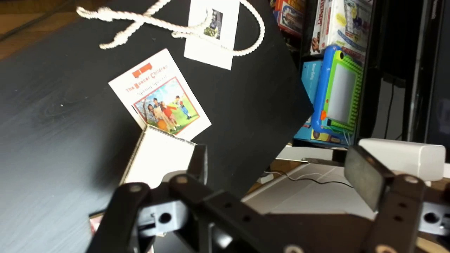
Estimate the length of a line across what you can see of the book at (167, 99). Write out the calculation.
Real span ≈ 13.7 cm
Edges: (134, 119), (189, 87)
Span in pixels = √((189 − 134)² + (119 − 87)²) = 64 px
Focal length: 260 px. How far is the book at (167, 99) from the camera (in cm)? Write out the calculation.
Depth = focal length × real span / span in pixels = 260 × 13.7 / 64 = 55.7 cm
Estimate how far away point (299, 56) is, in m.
1.111
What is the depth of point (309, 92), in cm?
97.7
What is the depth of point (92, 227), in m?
0.486
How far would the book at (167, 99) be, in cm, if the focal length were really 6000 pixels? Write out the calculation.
Depth = focal length × real span / span in pixels = 6000 × 13.7 / 64 = 1284.4 cm
